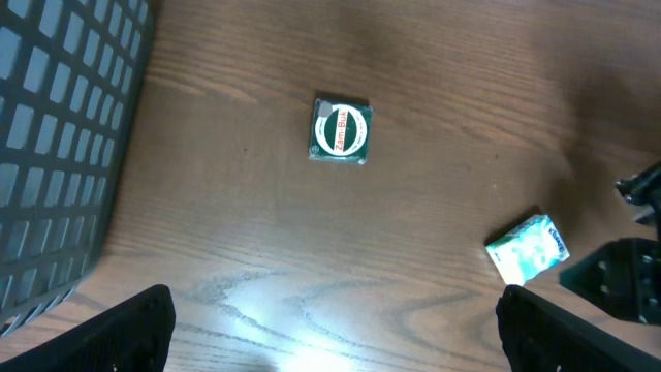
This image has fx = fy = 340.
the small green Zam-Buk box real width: 6 cm
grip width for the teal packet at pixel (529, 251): 5 cm
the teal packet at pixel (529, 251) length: 8 cm
